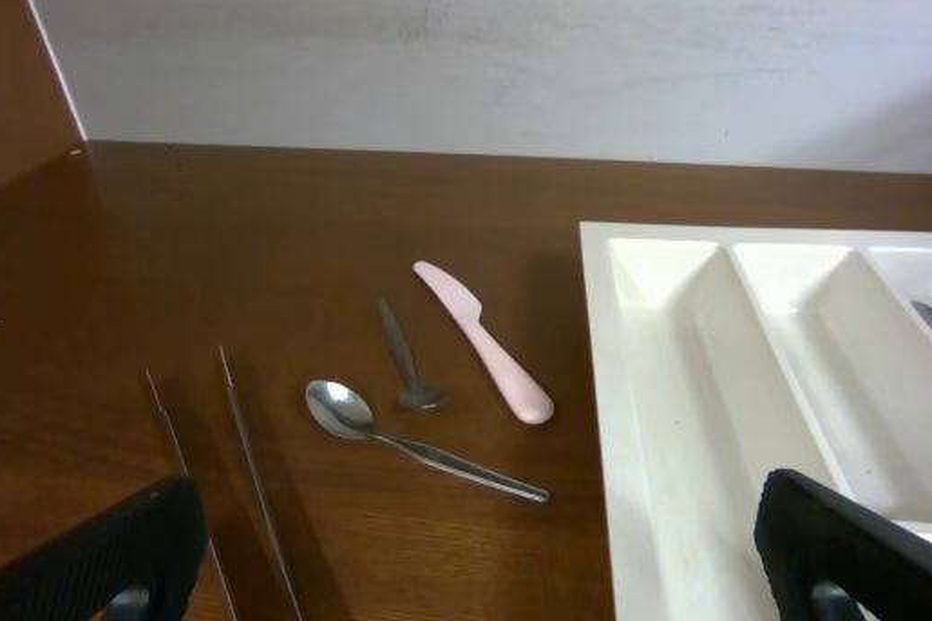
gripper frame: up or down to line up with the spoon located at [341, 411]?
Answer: Down.
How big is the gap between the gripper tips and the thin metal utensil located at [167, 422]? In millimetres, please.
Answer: 290 mm.
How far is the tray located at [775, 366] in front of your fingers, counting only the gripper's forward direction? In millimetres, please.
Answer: 176 mm.
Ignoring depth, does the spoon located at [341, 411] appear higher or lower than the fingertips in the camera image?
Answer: Higher.
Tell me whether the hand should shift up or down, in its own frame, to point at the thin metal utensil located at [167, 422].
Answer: Down.
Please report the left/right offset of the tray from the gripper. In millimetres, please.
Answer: Right by 145 mm.
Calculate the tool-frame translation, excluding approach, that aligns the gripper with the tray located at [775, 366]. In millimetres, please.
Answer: Right by 145 mm, down by 87 mm.
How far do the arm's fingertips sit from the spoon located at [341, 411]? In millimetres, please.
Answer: 247 mm.
